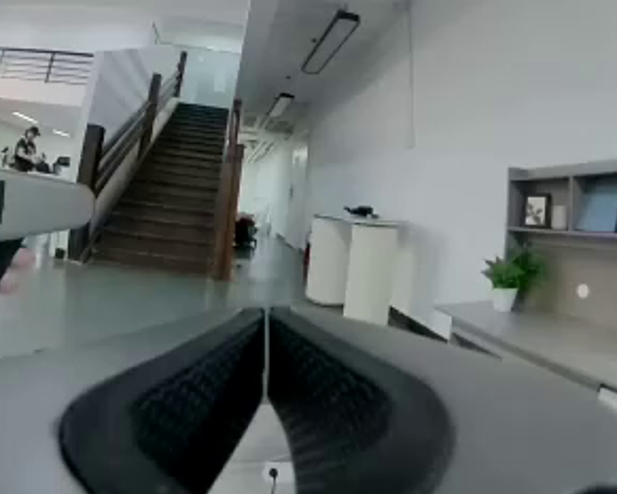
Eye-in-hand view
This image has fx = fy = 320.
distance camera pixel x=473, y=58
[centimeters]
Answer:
156.8 centimeters
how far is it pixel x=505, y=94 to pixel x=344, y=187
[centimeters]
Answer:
229.5 centimeters
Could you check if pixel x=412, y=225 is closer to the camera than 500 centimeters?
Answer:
yep
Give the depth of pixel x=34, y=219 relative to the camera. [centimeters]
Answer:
10.7 centimeters
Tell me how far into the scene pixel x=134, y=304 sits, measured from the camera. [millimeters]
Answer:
2076 millimeters
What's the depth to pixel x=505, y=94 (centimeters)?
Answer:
139.9 centimeters
